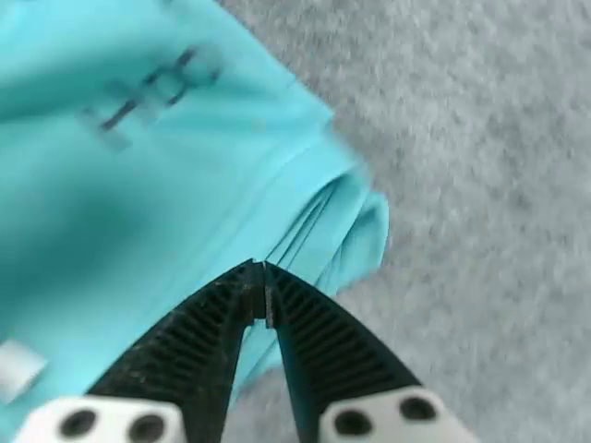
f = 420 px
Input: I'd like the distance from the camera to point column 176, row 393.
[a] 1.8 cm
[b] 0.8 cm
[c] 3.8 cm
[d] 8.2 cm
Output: [d] 8.2 cm
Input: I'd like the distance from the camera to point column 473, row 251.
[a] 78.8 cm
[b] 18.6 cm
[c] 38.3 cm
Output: [b] 18.6 cm
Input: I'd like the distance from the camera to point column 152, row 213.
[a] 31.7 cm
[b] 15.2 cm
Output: [b] 15.2 cm
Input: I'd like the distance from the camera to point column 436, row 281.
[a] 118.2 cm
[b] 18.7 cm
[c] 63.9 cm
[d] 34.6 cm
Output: [b] 18.7 cm
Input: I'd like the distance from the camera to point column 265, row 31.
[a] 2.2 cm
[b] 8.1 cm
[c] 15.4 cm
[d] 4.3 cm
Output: [c] 15.4 cm
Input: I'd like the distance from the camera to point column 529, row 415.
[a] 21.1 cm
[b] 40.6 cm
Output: [a] 21.1 cm
